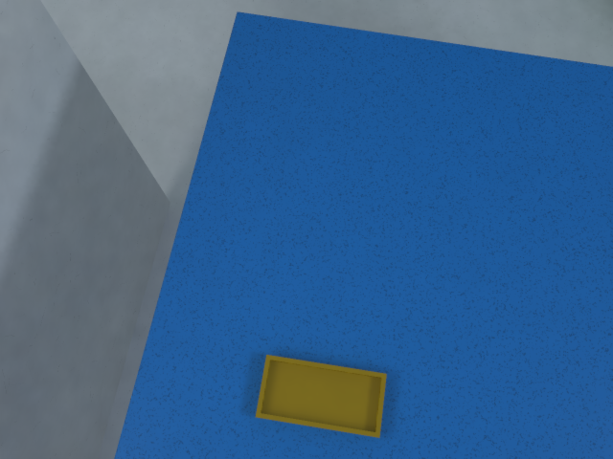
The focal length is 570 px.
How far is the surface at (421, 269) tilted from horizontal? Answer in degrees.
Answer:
0
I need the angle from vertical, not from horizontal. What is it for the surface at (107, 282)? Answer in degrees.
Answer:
0
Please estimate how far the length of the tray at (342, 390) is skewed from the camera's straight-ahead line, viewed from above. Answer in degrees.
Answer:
79
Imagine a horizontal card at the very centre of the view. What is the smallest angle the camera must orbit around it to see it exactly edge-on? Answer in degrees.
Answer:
71
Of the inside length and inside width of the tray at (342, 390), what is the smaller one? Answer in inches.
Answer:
2
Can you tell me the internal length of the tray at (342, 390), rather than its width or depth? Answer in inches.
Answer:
5
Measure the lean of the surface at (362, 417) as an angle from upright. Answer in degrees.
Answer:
90
